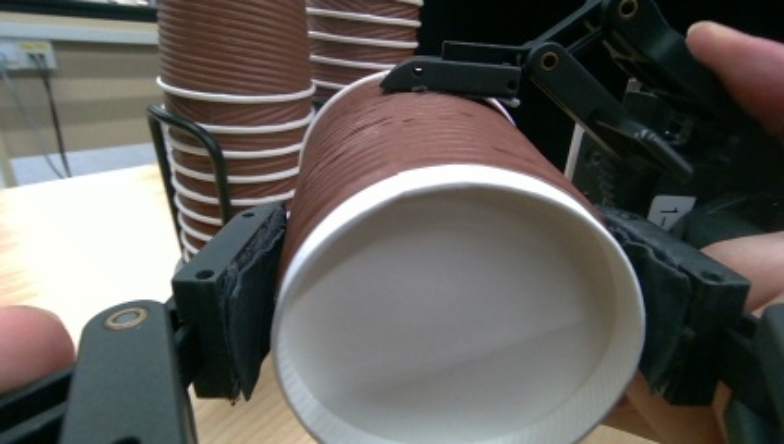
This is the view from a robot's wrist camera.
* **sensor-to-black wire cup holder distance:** 8 inches.
